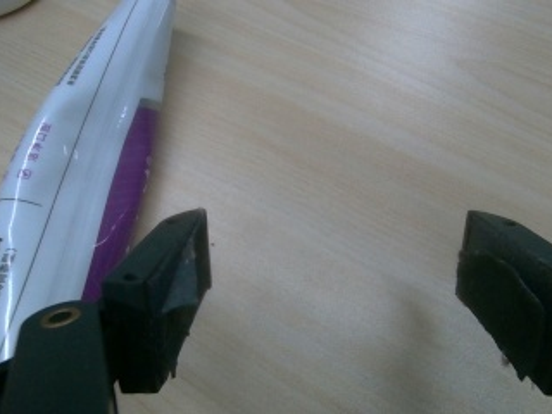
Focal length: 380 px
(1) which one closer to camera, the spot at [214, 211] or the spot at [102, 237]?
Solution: spot at [102, 237]
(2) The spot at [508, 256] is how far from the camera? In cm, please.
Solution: 7.2
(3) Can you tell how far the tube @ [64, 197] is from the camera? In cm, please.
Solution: 11.3
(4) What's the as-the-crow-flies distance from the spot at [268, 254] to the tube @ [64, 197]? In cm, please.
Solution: 6.4
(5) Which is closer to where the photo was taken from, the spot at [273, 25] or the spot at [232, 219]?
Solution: spot at [232, 219]
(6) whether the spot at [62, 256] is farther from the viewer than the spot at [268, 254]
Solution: Nope
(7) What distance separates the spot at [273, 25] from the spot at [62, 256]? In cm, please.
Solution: 14.2
